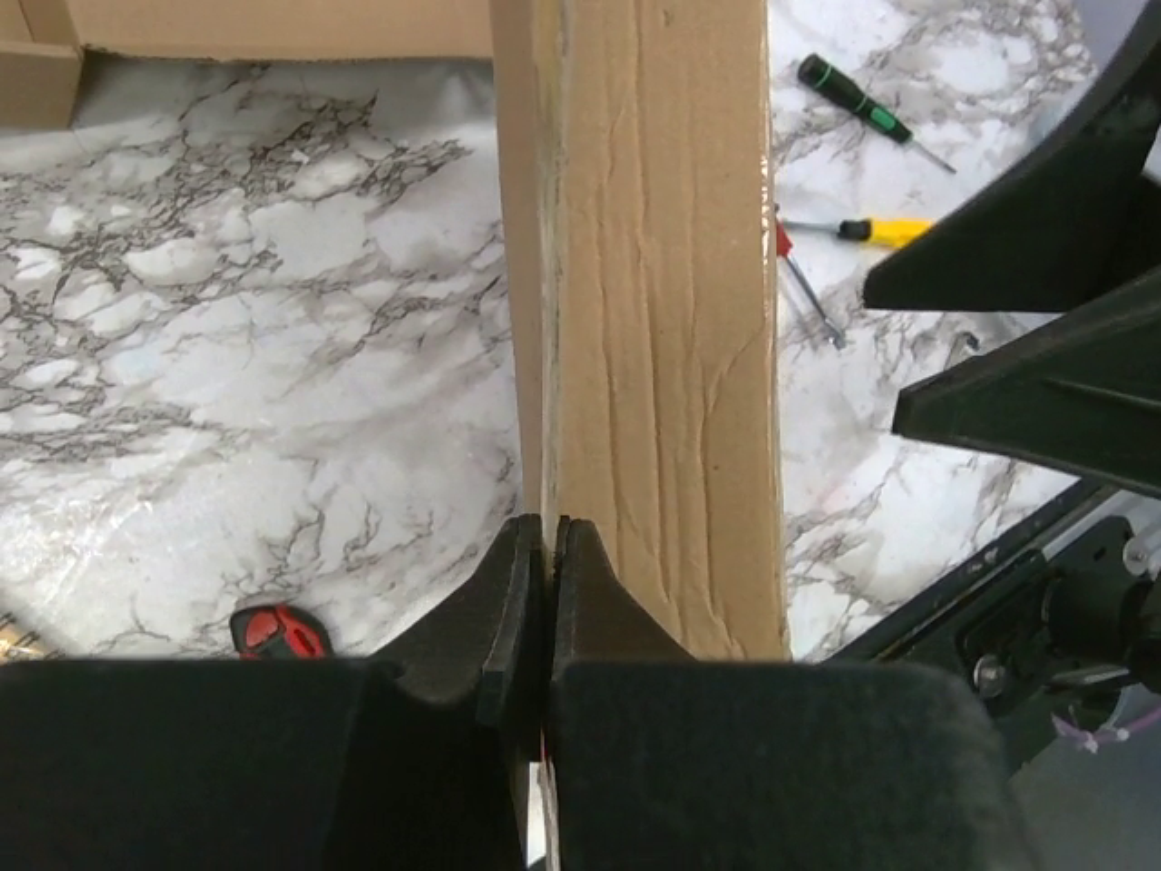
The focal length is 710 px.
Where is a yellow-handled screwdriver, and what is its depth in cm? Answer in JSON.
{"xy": [864, 231], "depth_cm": 47.9}
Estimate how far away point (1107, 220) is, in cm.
23.4
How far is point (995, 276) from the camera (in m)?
0.251
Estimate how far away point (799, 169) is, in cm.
48.1
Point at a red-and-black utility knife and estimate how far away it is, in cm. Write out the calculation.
Pixel: (267, 630)
Edges: (231, 631), (325, 631)
Span in the image = 325 - 231 = 94 px
True span ≈ 4.2 cm
Distance from the camera = focal length · true span / span in the image = 710 · 4.2 / 94 = 31.7 cm
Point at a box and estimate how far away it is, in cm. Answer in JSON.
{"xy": [46, 35], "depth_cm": 29.7}
